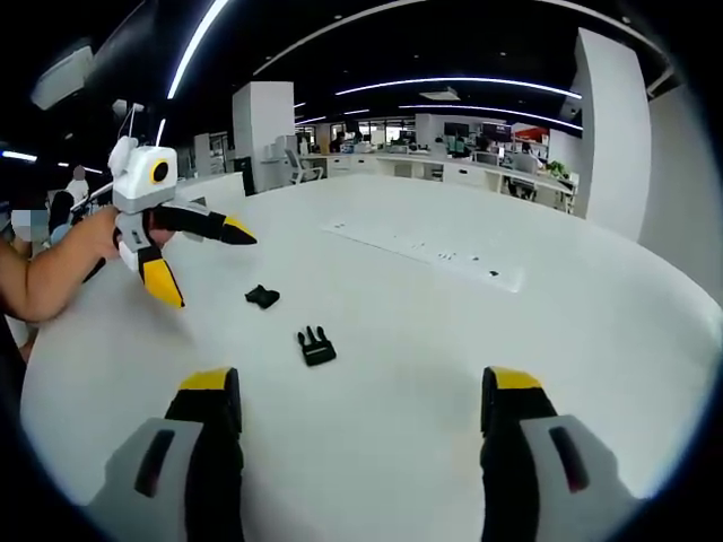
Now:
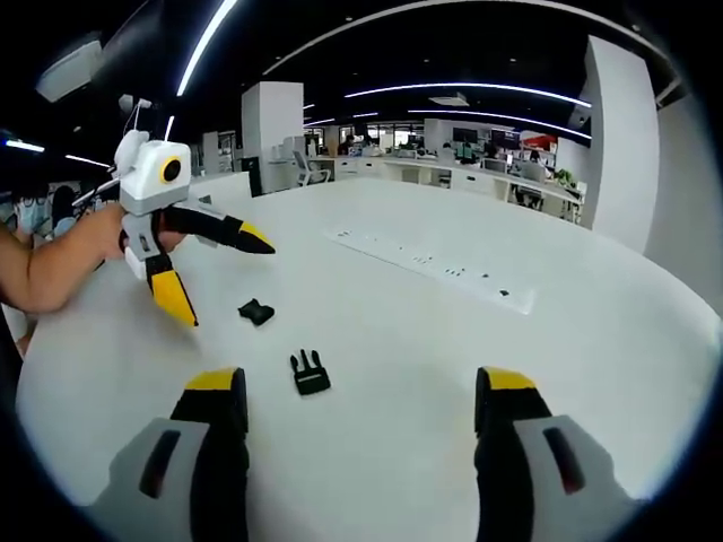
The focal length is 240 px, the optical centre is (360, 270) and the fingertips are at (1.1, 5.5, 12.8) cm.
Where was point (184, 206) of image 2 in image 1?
[172, 204]
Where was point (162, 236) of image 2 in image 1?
[152, 233]
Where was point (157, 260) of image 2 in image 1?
[148, 251]
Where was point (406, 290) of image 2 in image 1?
[401, 273]
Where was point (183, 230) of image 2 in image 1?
[171, 228]
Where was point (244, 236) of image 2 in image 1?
[230, 230]
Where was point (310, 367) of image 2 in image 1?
[316, 341]
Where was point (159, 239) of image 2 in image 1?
[150, 235]
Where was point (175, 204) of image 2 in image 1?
[164, 204]
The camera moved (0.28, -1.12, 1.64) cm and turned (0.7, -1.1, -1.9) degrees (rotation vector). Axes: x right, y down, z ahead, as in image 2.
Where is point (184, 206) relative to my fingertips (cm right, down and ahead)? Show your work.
Same point in image 1: (172, 204)
Lens distortion: too large to triangulate
Estimated depth ≈ 19.4 cm
Right of the camera ≈ -18.4 cm
Down from the camera ≈ -6.7 cm
From the fingertips = (right, down, depth) - fingertips = (-18.4, -6.7, 19.4) - (1.1, 5.5, 12.8) = (-19.5, -12.2, 6.6) cm
If I closed now, would that point be between the fingertips? no
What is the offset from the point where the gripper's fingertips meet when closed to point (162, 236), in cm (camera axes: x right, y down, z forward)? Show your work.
Same point in image 1: (152, 233)
Lens distortion: too large to triangulate
Estimated depth ≈ 18.3 cm
Right of the camera ≈ -20.6 cm
Down from the camera ≈ -3.5 cm
From the fingertips = (right, down, depth) - fingertips = (-20.6, -3.5, 18.3) - (1.1, 5.5, 12.8) = (-21.7, -9.0, 5.5) cm
If I closed now, would that point be between the fingertips? no
